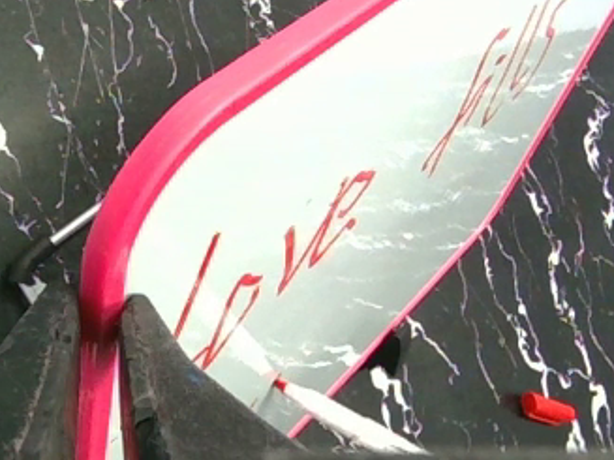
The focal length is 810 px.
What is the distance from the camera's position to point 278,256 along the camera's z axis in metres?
0.202

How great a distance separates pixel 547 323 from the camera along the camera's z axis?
59.3 centimetres

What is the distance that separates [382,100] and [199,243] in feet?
0.216

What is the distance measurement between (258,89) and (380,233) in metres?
0.152

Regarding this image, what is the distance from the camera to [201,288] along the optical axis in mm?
170

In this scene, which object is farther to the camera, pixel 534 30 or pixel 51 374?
pixel 534 30

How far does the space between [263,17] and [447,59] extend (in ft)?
0.887

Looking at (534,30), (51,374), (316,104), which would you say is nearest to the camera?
(51,374)

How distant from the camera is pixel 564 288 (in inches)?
24.18

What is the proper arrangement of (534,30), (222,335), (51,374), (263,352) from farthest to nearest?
1. (534,30)
2. (263,352)
3. (222,335)
4. (51,374)

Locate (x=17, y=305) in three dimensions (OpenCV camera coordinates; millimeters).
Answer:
(-126, 33, 341)

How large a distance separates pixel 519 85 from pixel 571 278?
327 millimetres

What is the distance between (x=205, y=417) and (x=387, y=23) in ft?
0.341

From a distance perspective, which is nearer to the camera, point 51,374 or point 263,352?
point 51,374

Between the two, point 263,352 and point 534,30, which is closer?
point 263,352

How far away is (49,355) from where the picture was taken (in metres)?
0.102

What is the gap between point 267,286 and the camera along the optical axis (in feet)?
0.684

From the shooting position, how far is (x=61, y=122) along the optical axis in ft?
1.219

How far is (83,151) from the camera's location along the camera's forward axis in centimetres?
37.7

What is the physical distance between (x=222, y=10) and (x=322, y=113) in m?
0.307

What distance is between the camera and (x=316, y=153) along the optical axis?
180 millimetres

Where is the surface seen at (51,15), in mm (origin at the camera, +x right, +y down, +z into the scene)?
(-123, -105, 379)

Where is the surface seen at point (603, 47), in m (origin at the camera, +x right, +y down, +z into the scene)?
(0.230, -0.147, 0.717)
